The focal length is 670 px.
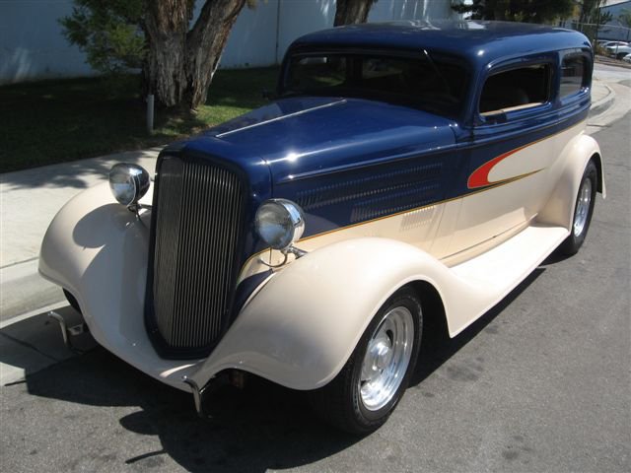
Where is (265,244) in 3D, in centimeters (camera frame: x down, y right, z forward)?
(4, -23, 312)

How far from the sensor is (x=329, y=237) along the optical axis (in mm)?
3389

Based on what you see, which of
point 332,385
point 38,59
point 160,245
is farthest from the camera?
point 38,59

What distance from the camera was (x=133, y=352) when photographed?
10.7 ft

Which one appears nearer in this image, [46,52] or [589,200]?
[589,200]

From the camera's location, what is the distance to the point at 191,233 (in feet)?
10.6

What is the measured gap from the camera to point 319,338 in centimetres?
271

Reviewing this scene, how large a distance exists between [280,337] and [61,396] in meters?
1.34

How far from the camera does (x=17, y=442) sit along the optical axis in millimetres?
2973

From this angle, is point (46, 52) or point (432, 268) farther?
point (46, 52)

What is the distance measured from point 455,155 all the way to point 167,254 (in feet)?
5.82

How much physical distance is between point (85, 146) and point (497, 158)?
4965mm

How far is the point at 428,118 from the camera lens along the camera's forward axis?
389 centimetres

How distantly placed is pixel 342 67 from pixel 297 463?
2694mm

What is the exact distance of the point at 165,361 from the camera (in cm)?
324

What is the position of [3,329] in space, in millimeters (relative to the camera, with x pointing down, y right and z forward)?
(552, -1848, 3947)

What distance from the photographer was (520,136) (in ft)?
14.8

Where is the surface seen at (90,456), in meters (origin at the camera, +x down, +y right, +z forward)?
(0.96, -0.98, 2.90)

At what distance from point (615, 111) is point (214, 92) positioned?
352 inches

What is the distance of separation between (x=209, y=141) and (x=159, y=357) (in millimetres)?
1084

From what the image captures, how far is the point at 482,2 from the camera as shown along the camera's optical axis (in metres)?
25.6

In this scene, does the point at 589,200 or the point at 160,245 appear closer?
the point at 160,245

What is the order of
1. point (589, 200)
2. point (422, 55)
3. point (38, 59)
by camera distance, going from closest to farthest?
point (422, 55) → point (589, 200) → point (38, 59)
